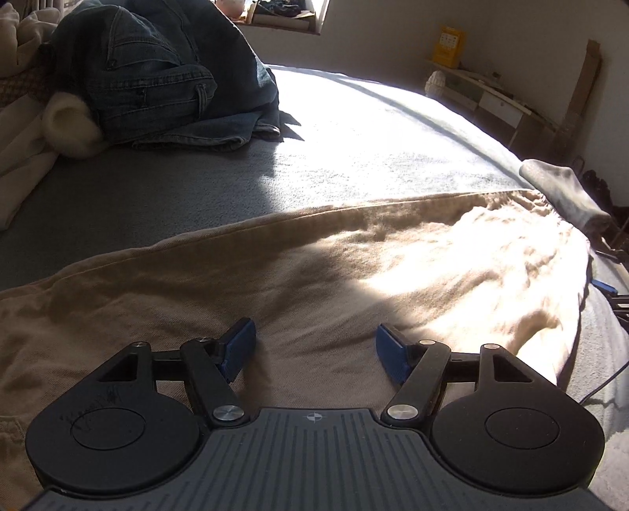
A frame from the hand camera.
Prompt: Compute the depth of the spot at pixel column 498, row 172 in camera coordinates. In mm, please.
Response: 482

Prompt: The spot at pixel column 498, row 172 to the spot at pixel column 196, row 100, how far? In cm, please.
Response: 53.6

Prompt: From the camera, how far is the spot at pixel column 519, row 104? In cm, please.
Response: 105.5

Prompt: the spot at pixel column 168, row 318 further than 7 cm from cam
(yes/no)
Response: Yes

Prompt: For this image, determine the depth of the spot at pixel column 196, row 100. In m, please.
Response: 0.294

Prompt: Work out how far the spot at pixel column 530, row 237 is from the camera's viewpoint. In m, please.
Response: 0.313

